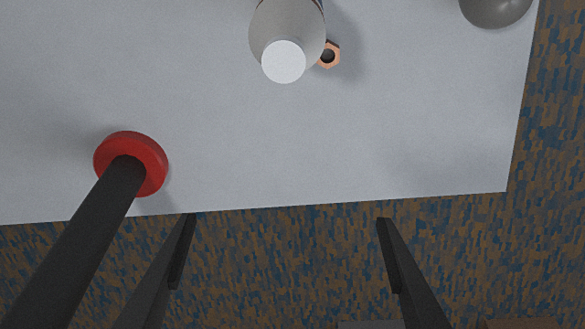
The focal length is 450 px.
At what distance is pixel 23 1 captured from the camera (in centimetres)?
47.3

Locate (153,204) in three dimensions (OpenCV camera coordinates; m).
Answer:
(-0.189, 0.054, 0.609)

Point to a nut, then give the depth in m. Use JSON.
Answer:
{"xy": [333, 59], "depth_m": 0.486}

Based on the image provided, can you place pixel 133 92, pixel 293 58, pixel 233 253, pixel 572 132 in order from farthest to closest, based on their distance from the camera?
1. pixel 233 253
2. pixel 572 132
3. pixel 133 92
4. pixel 293 58

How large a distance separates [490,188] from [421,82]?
18.1 cm

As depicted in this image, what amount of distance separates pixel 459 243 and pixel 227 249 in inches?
35.73

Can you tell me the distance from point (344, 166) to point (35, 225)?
63.25 inches

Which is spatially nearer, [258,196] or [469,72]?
[469,72]

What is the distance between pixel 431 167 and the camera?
22.31 inches

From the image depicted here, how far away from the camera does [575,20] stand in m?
1.288

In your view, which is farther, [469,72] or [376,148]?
[376,148]

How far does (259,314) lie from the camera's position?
1.984 meters

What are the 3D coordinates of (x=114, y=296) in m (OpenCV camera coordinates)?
(-0.772, 0.573, 1.947)

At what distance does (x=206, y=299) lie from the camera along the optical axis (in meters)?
1.941

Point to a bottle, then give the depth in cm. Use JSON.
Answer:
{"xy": [287, 37], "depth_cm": 30.0}

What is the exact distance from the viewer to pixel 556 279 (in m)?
1.821

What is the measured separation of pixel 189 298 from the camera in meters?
1.940

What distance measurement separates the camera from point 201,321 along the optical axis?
6.616 feet

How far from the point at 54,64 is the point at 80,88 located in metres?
0.037
